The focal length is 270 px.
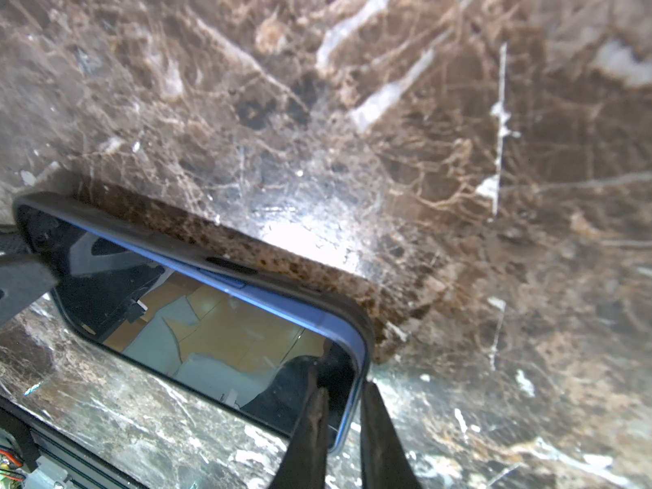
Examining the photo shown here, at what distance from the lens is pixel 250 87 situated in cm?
7.8

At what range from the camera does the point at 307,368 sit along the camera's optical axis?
0.328ft

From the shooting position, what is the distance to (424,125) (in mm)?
66

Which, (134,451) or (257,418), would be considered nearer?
(257,418)

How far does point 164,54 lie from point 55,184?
0.082 m

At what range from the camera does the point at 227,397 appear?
123 millimetres

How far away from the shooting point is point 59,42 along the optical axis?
95 mm

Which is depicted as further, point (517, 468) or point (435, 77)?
point (517, 468)

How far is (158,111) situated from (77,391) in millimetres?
209

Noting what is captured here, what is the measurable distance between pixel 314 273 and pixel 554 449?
0.321ft

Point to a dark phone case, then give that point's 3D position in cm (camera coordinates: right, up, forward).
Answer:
(190, 247), at (-4.8, -0.1, 10.1)

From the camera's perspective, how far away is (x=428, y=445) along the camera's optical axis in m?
0.106

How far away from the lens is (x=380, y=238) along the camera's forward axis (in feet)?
0.264

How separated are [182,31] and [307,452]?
0.108 meters

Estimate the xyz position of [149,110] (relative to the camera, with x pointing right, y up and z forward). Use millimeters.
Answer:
(-57, 41, 92)

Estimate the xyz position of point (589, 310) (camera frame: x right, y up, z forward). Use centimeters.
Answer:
(7.0, -1.6, 6.7)

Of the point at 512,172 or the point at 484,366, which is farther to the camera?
the point at 484,366

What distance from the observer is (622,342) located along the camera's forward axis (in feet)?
0.221
